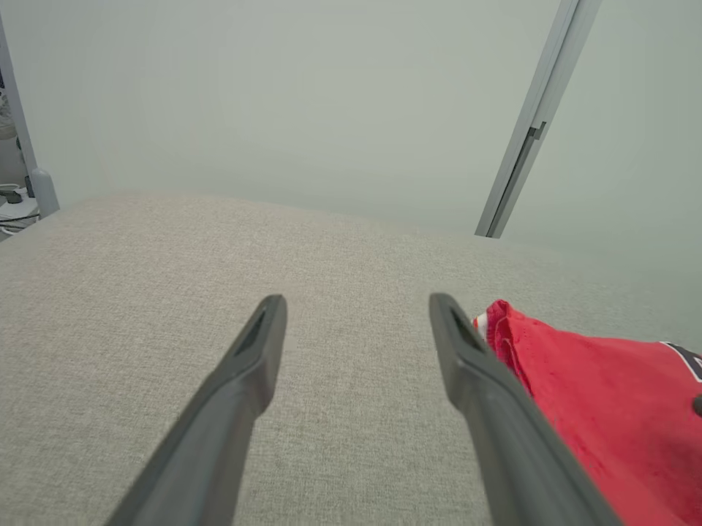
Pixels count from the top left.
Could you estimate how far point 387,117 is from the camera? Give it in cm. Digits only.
70.8
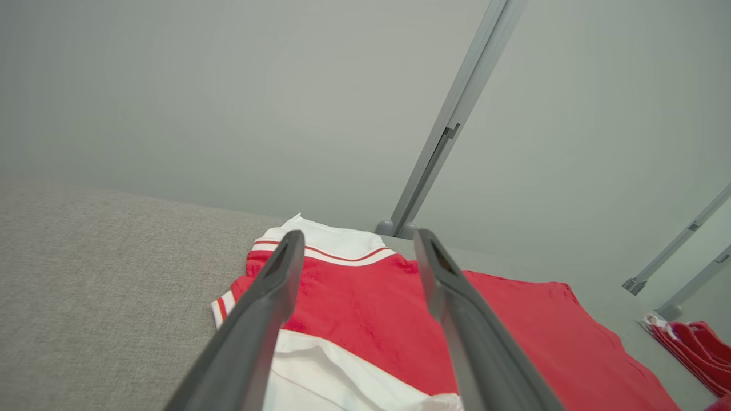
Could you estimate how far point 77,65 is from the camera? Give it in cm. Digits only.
42.1
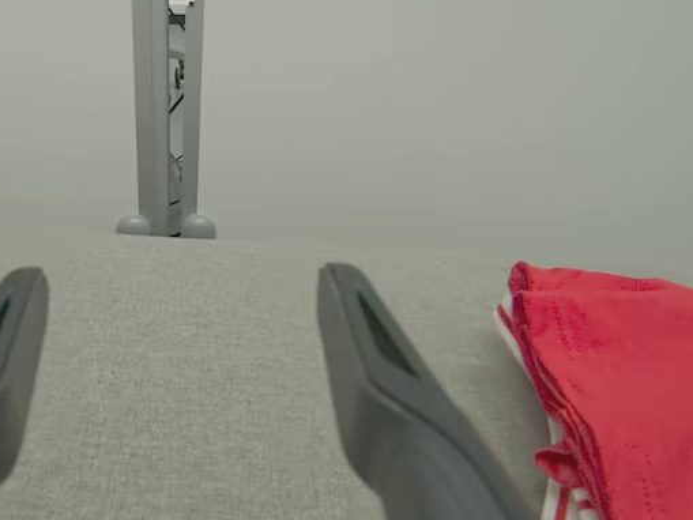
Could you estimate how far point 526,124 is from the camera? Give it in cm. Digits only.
73.4
